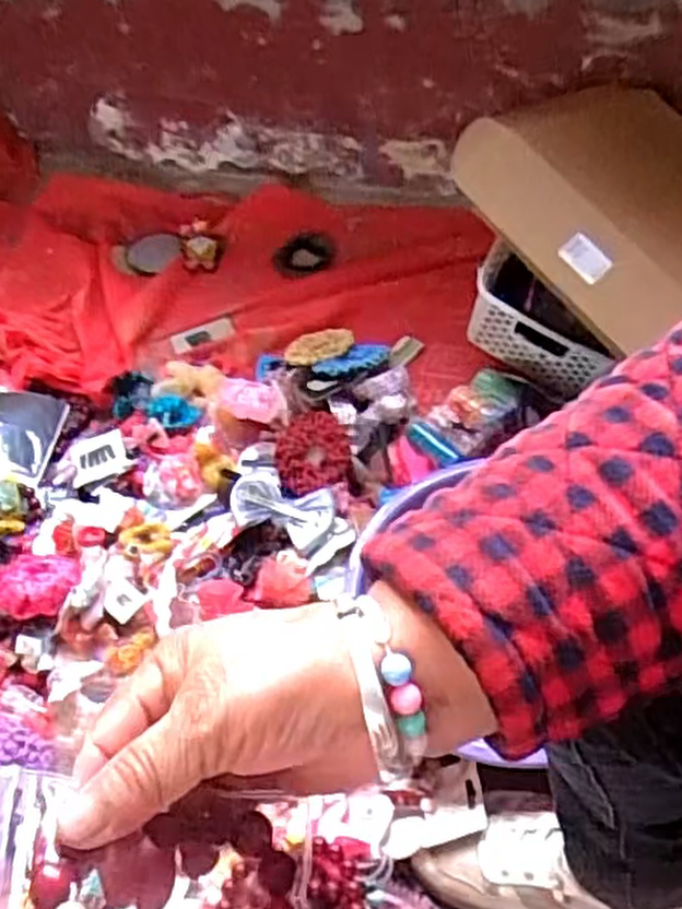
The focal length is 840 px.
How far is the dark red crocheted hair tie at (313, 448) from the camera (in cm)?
97.6
